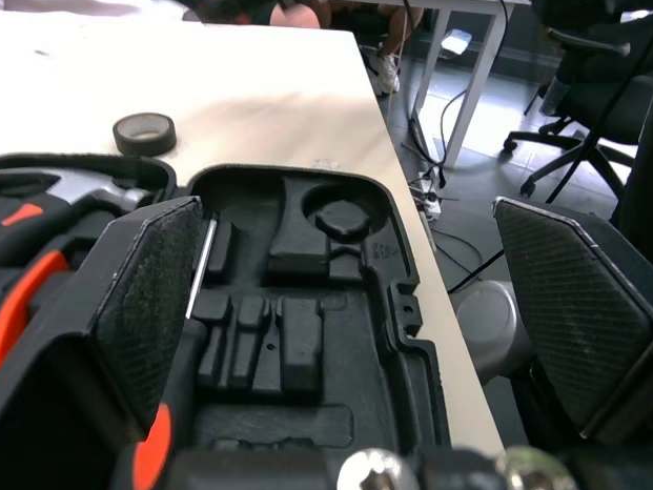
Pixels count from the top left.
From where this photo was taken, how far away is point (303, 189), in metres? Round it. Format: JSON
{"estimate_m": 0.29}

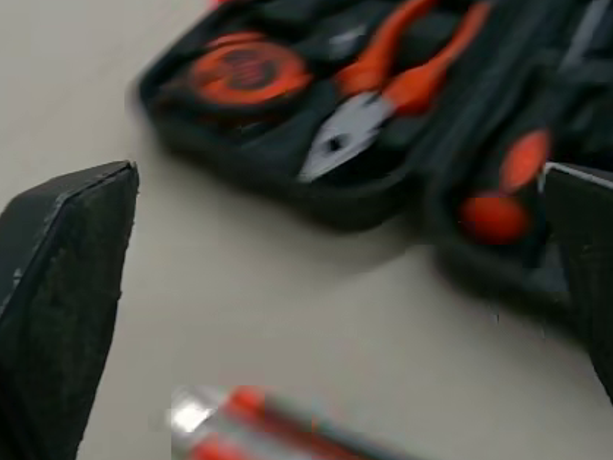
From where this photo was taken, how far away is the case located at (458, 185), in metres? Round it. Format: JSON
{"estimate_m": 0.22}

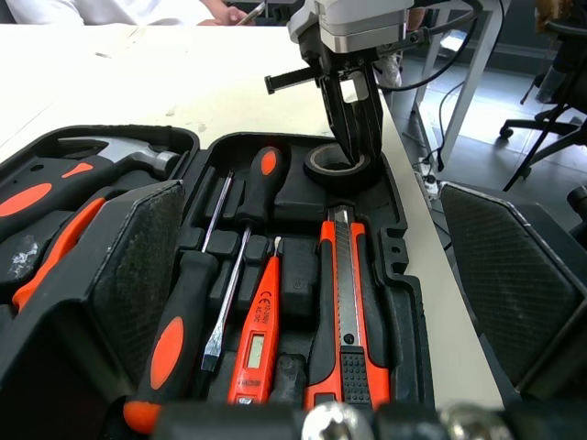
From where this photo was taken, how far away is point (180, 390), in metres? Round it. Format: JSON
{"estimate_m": 0.15}

